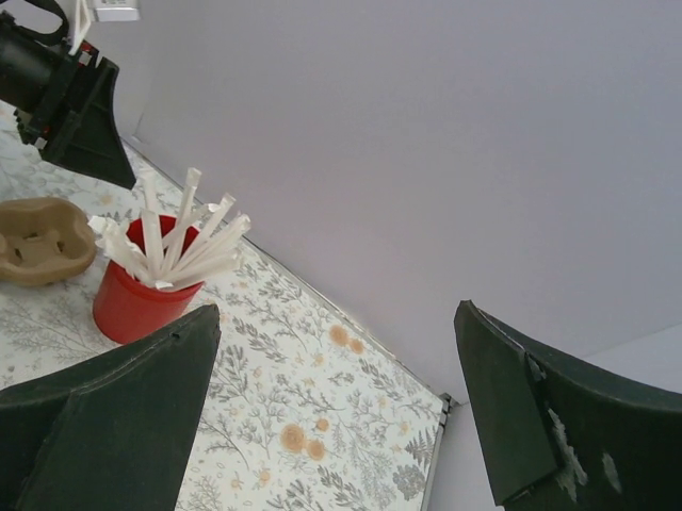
**Question:** What's the as-the-crow-flies distance from the surface at [449, 313] to the surface at [94, 249]? No need to be exact.
**Answer:** About 54 cm.

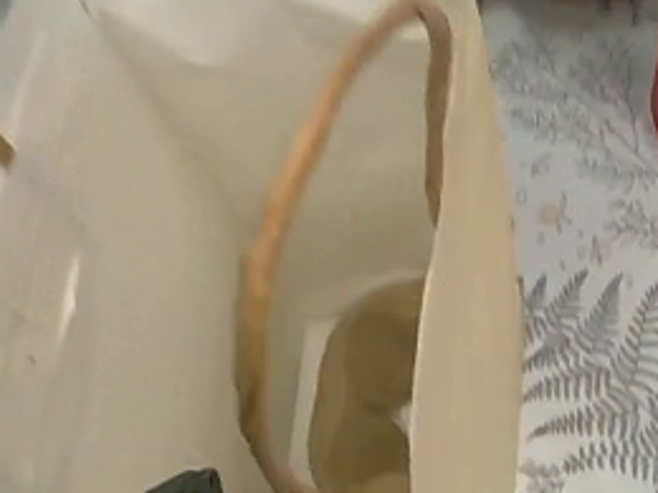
**Question:** What's the as-the-crow-flies distance from the surface at [107, 221] to the surface at [72, 51]? No need to be exact.
**Answer:** About 5 cm.

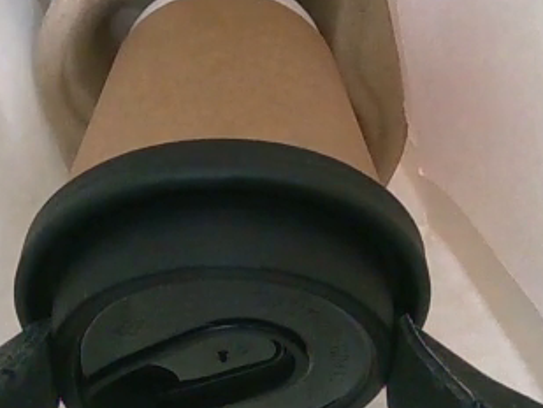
**Question:** What's the as-the-crow-flies distance from the surface at [199, 271] to the surface at [426, 53]? No need to be exact.
**Answer:** About 19 cm.

